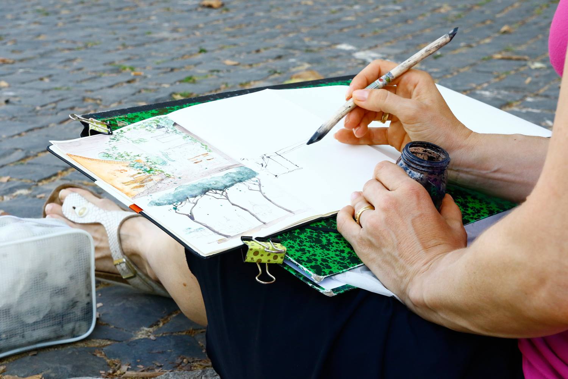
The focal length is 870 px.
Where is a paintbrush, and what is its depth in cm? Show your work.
Location: (383, 82)
Edges: (306, 144), (456, 28)
Span in the image = √((456 - 306)² + (144 - 28)²) = 190 px
True span ≈ 19.8 cm
Distance = focal length · true span / span in the image = 870 · 19.8 / 190 = 90.7 cm
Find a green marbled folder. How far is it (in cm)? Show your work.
Location: (320, 233)
Edges: (91, 113), (507, 209)
Span in the image = √((507 - 91)² + (209 - 113)²) = 427 px
True span ≈ 38.6 cm
Distance = focal length · true span / span in the image = 870 · 38.6 / 427 = 78.6 cm
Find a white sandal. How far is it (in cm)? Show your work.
Location: (112, 228)
Edges: (56, 188), (166, 296)
Span in the image = √((166 - 56)² + (296 - 188)²) = 154 px
True span ≈ 18.7 cm
Distance = focal length · true span / span in the image = 870 · 18.7 / 154 = 105.6 cm
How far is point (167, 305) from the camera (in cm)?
105.9
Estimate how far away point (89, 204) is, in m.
1.092
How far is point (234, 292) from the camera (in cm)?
78.7
